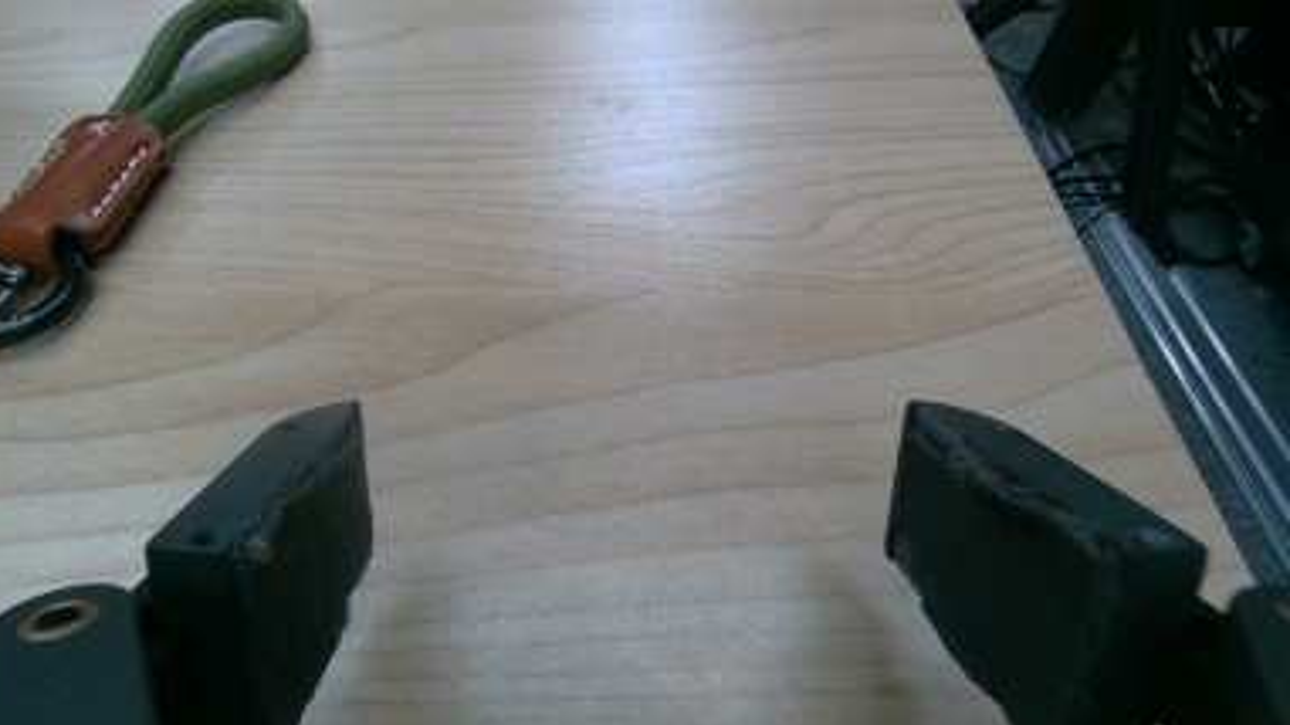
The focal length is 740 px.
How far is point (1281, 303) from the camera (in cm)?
90.4
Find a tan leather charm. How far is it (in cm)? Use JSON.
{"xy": [86, 184], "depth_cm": 14.8}
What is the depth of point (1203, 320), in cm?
91.0
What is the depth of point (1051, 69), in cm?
112.3
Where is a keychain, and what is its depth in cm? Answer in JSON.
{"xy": [1, 279], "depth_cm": 14.2}
